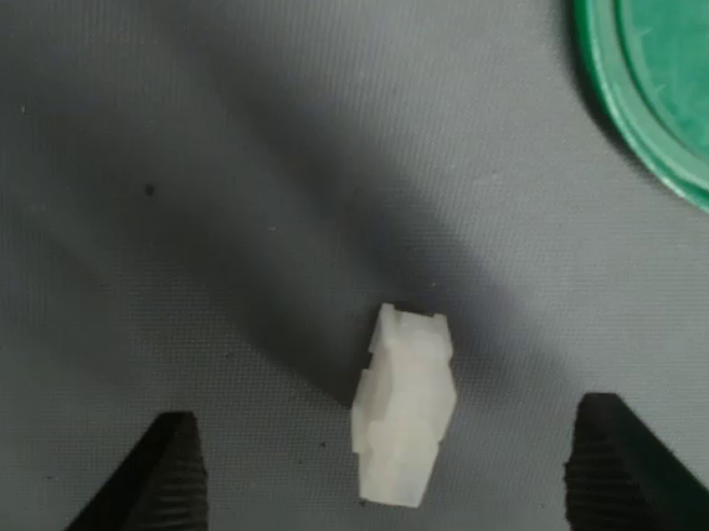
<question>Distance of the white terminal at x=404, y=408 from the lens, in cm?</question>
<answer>11.9</answer>
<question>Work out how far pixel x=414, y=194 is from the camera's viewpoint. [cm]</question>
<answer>12.2</answer>
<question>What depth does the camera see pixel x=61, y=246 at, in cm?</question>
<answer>12.6</answer>
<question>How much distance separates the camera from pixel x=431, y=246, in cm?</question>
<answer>12.6</answer>
